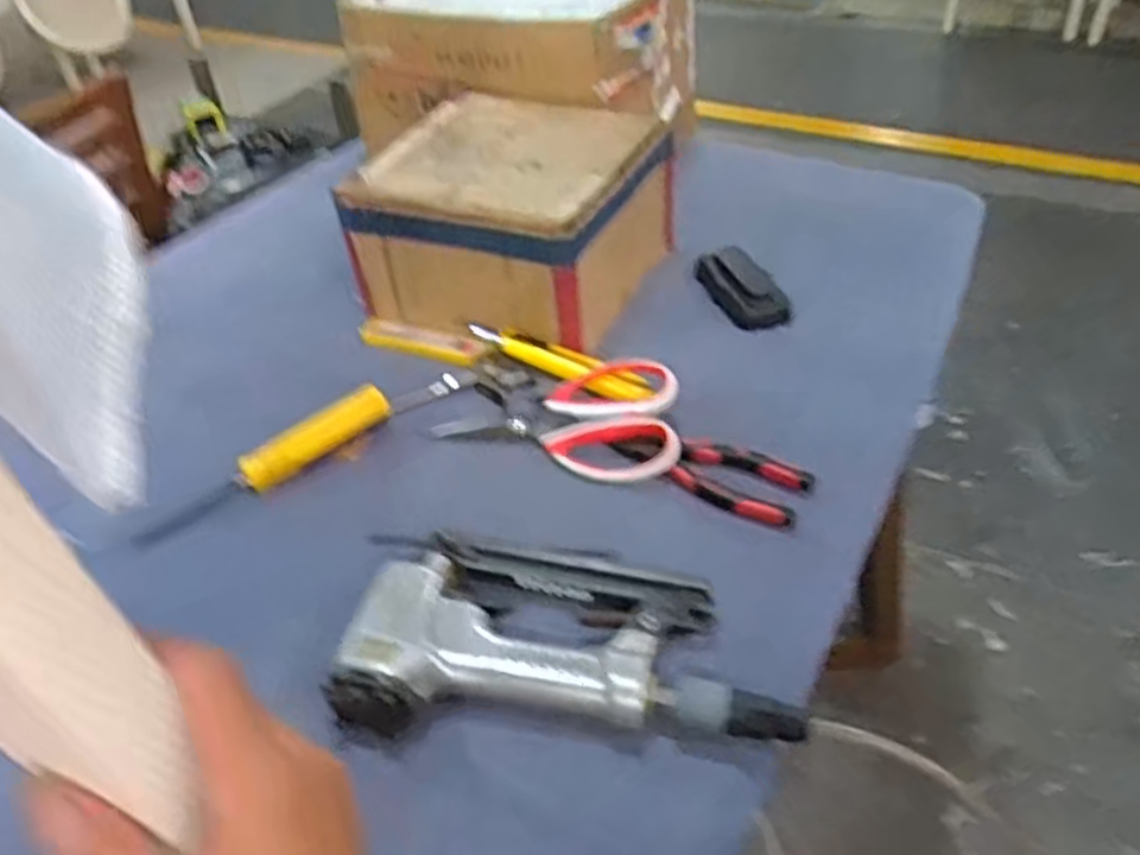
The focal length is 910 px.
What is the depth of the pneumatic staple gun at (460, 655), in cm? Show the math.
Opposite edges: (329, 703), (802, 709)
Real size ≈ 27.5 cm
Apparent size = √((802 - 329)² + (709 - 703)²) = 473 px
Depth = focal length · real size / apparent size = 910 · 27.5 / 473 = 52.9 cm
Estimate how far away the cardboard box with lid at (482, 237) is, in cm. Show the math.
Opposite edges: (337, 216), (672, 216)
Real size ≈ 29.8 cm
Apparent size = 672 - 337 = 335 px
Depth = focal length · real size / apparent size = 910 · 29.8 / 335 = 80.9 cm
